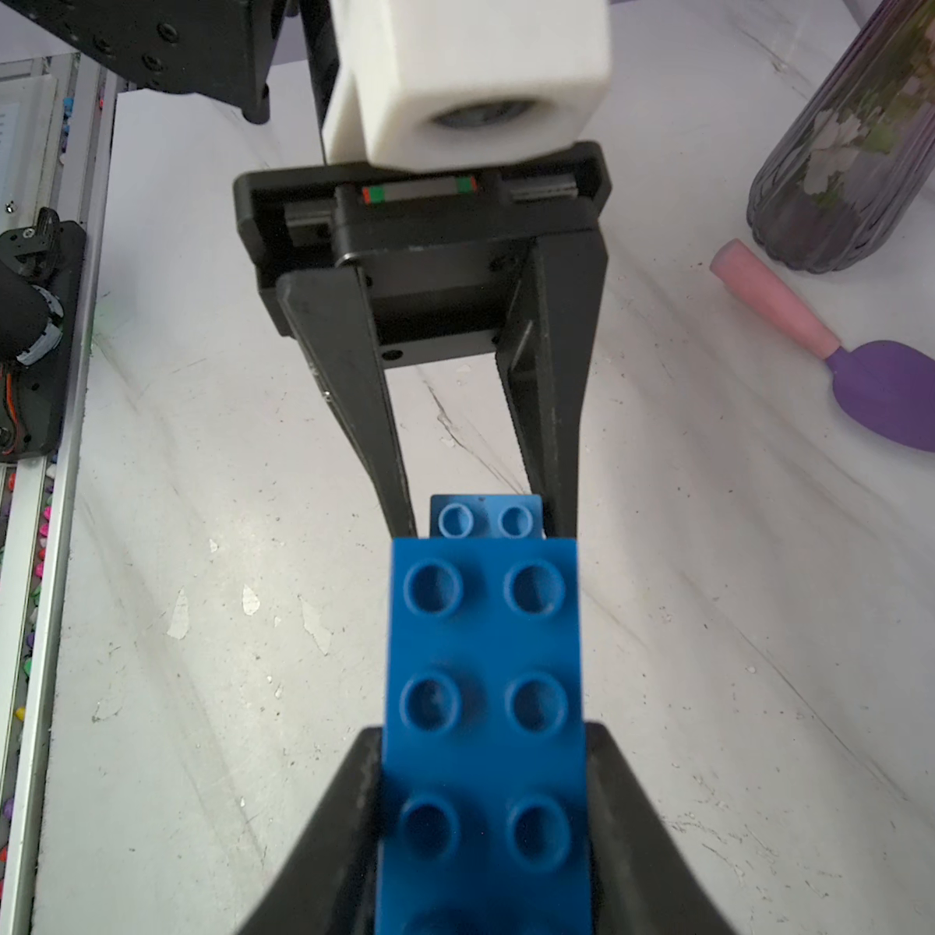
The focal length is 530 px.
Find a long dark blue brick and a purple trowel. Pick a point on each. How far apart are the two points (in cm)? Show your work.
Long dark blue brick: pixel (484, 695), depth ≈ 7.9 cm
Purple trowel: pixel (902, 395), depth ≈ 35.8 cm
Gap in the image plane ≈ 29.8 cm
Depth gap = 35.8 - 7.9 = 27.9 cm
Straight-line distance = √(gap in the image plane² + depth gap²) = √(29.8² + 27.9²) = 40.8 cm
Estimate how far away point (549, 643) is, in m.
0.08
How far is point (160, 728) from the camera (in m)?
0.32
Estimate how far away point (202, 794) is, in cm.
30.9
